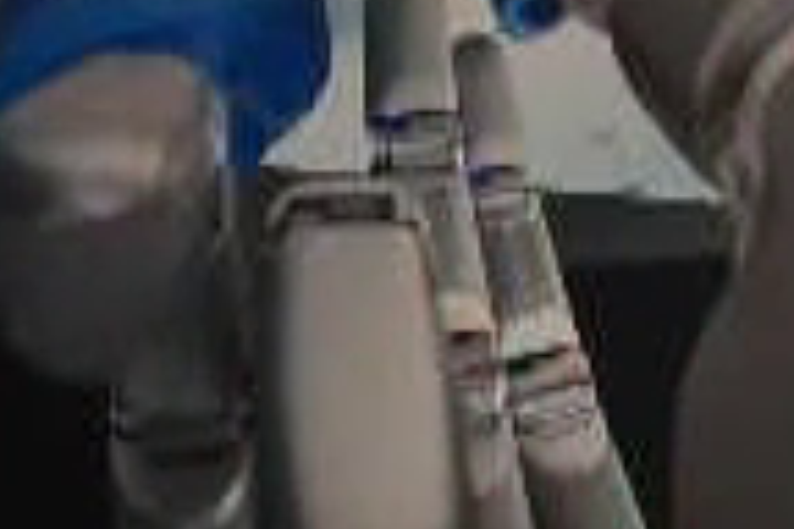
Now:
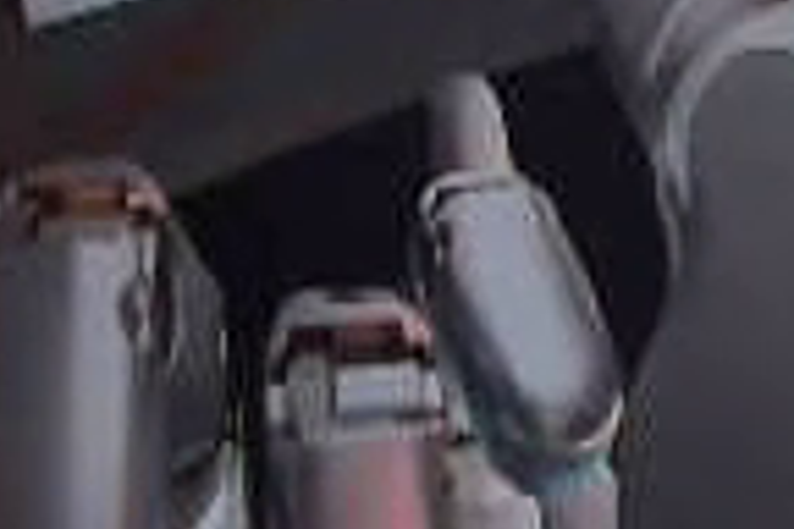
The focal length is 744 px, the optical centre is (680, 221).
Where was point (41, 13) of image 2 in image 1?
out of view
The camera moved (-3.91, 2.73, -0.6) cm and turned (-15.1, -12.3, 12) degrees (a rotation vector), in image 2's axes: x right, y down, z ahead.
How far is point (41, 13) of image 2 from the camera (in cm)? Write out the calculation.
Match in image 1: out of view, so can't triangulate
Depth by eye ~ 10.1 cm
